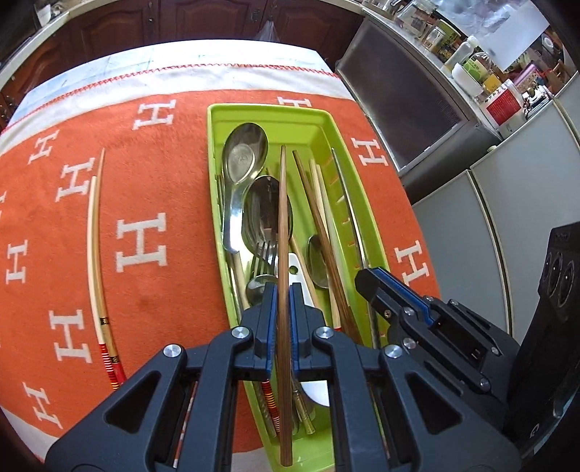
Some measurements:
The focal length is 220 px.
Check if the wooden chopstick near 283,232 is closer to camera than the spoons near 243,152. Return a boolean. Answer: True
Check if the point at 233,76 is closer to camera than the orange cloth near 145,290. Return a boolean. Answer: False
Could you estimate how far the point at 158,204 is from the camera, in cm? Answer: That's 16.6 cm.
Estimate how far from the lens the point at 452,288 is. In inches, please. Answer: I'd say 18.3 in.
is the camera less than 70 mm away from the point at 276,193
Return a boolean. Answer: False
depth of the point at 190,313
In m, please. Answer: Roughly 0.146 m from the viewpoint.
